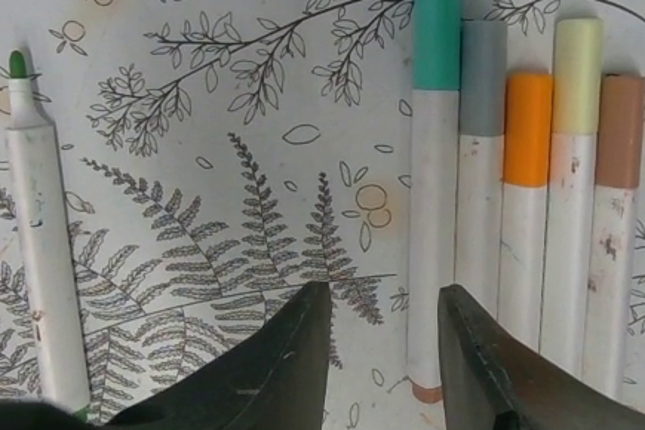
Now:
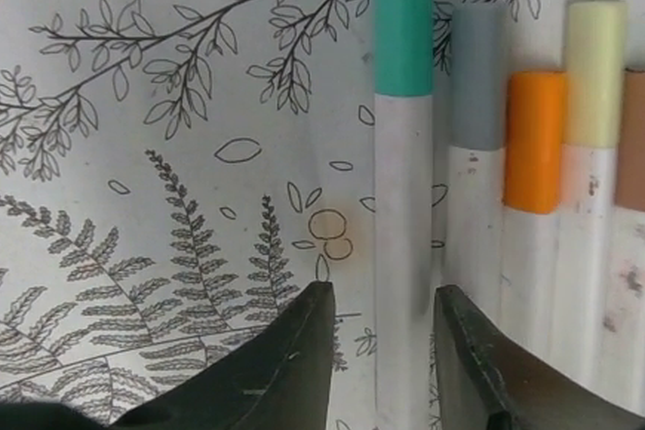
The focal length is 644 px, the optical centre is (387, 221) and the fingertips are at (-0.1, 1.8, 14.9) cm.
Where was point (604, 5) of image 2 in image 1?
[583, 21]
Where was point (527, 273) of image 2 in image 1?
[521, 238]
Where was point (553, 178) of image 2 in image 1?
[543, 159]
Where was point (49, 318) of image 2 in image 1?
[138, 272]
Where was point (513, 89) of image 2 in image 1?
[510, 87]
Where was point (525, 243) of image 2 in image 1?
[519, 212]
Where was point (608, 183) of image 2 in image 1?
[588, 163]
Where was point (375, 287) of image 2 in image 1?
[408, 250]
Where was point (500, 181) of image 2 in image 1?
[500, 162]
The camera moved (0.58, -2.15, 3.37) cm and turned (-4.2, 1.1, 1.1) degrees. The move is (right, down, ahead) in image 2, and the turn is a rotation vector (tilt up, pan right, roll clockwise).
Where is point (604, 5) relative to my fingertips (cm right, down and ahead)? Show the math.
In image 1: (583, 21)
Lens distortion: small
Corrected for the turn = (583, 21) rotated by (4.2, -1.1, -1.1) degrees = (570, -34)
Disparity in y = -34 - 5 = -39 px
Pixels from centre = -34 - 221 = -255 px
Depth = (focal length · move down - pixels from centre · move ahead) / disparity = (644 · (-2.15) - (-255) · 3.37) / (-39) = (-1384.6 - (-859.35)) / (-39) = -525.25 / (-39) = 13.5 cm
Right of the camera = (x - centre x) · depth / focal length = (604 - 387) · 13.5 / 644 = 4.5 cm
Down from the camera = (y - centre y) · depth / focal length = (5 - 221) · 13.5 / 644 = -4.5 cm
From the fingertips = (right, down, depth) - fingertips = (4.5, -4.5, 13.5) - (-0.1, 1.8, 14.9) = (4.6, -6.3, -1.4) cm
Would closing now pinch that exact spot? no
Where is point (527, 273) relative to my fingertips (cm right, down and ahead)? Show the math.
In image 1: (521, 238)
Lens distortion: small
Corrected for the turn = (521, 238) rotated by (4.2, -1.1, -1.1) degrees = (508, 188)
Disparity in y = 188 - 273 = -85 px
Pixels from centre = 188 - 221 = -33 px
Depth = (focal length · move down - pixels from centre · move ahead) / disparity = (644 · (-2.15) - (-33) · 3.37) / (-85) = (-1384.6 - (-111.21)) / (-85) = -1273.39 / (-85) = 15.0 cm
Right of the camera = (x - centre x) · depth / focal length = (527 - 387) · 15.0 / 644 = 3.3 cm
Down from the camera = (y - centre y) · depth / focal length = (273 - 221) · 15.0 / 644 = 1.2 cm
From the fingertips = (right, down, depth) - fingertips = (3.3, 1.2, 15.0) - (-0.1, 1.8, 14.9) = (3.4, -0.6, 0.1) cm
Would closing now pinch that exact spot? maybe
